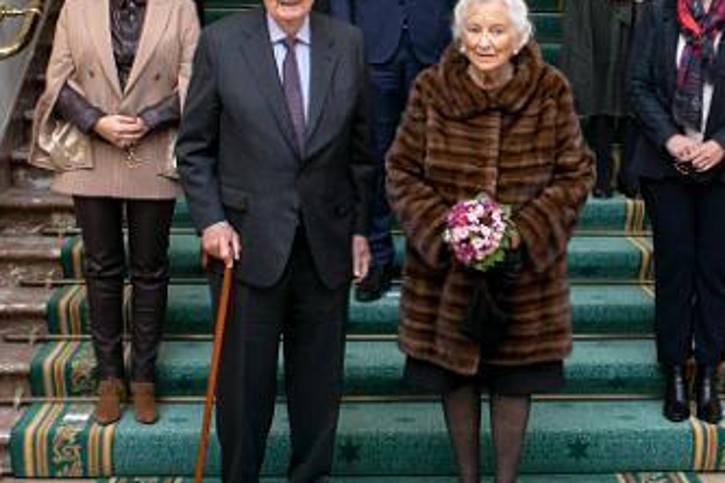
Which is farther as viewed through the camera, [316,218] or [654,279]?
[654,279]

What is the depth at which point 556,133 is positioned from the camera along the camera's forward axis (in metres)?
4.06

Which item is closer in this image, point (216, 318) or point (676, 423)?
point (216, 318)

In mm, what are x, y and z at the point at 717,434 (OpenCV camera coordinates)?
(1230, 666, 4963)

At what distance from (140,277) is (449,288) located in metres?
1.20

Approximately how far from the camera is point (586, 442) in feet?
16.2

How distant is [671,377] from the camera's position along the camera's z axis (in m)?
5.05

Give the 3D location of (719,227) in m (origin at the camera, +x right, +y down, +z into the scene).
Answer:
(1.21, -0.05, 4.83)

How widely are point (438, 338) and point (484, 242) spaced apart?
38cm

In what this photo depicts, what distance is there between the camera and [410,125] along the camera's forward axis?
4147mm

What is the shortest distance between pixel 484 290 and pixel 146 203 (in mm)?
1259

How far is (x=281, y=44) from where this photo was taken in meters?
4.11

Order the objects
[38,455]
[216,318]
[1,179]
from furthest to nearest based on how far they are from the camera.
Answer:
[1,179]
[38,455]
[216,318]

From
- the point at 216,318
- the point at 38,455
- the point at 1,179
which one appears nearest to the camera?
the point at 216,318

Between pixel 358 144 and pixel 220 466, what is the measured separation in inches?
46.6

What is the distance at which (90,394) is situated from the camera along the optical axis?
522 cm

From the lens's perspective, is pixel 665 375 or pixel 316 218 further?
pixel 665 375

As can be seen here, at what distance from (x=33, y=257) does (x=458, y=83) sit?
2.42 meters

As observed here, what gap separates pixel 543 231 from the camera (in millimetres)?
4021

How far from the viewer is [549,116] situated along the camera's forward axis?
13.3 ft

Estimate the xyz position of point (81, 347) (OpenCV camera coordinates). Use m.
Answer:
(-1.05, 0.39, 5.37)

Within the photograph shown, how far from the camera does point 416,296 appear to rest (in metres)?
4.21

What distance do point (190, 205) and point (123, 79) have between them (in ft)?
2.47
